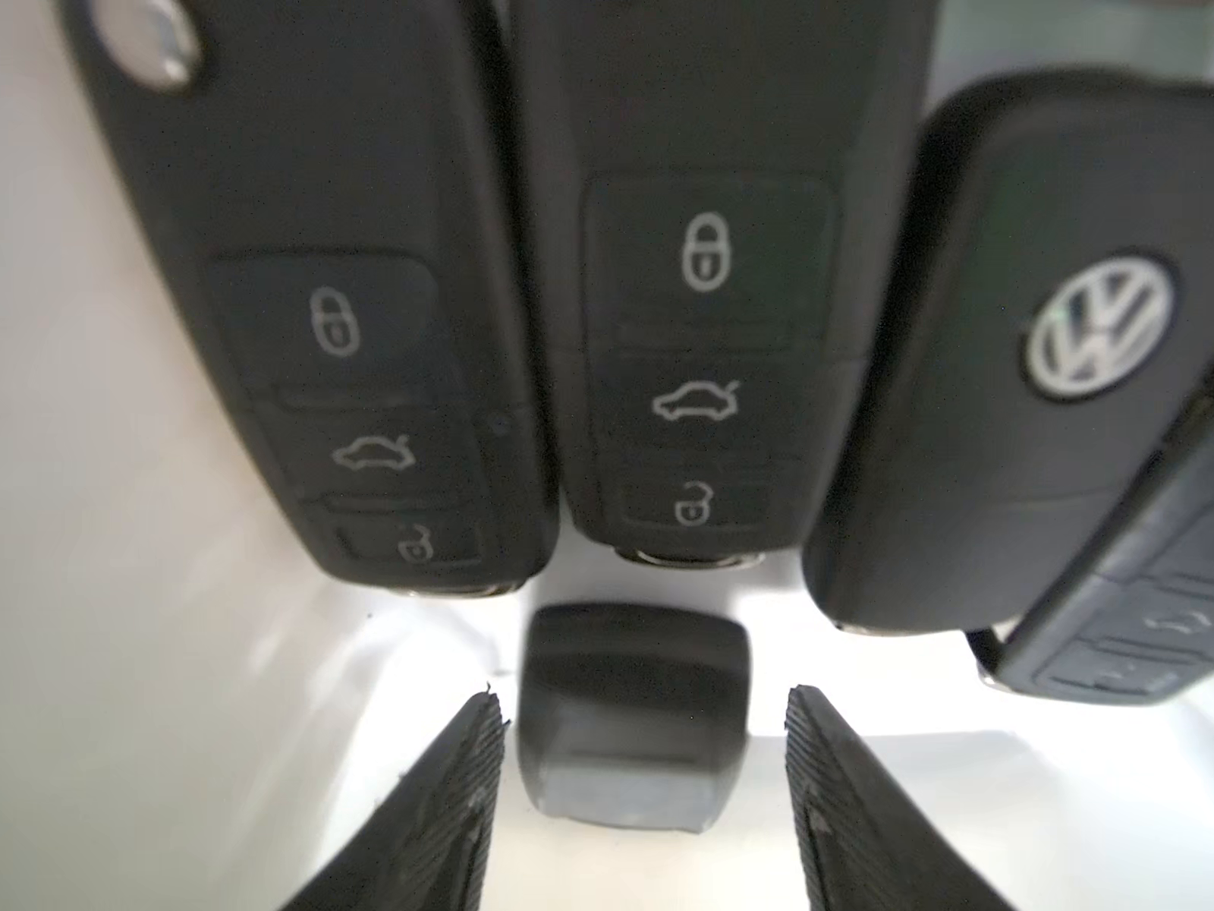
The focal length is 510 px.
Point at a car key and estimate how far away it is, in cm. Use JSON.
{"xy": [1107, 191], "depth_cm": 4.0}
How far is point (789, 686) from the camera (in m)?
0.100
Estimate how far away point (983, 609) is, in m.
0.069
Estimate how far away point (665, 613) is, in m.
0.087
